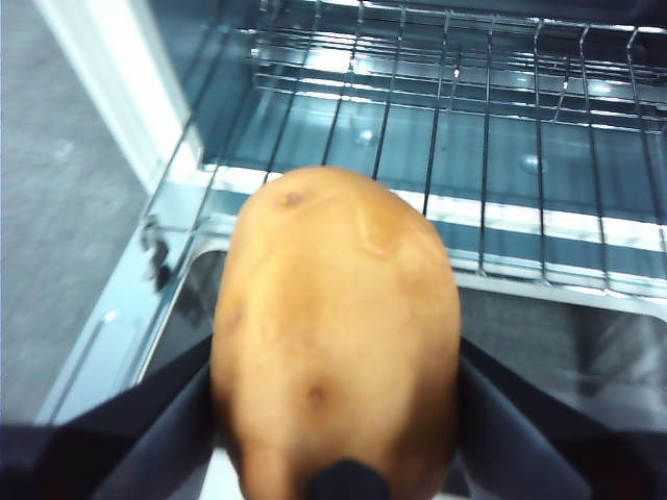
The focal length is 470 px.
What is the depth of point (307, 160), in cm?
28.3
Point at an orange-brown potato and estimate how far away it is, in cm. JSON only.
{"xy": [339, 328], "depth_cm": 8.3}
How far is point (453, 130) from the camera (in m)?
0.29
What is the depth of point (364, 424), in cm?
8.2
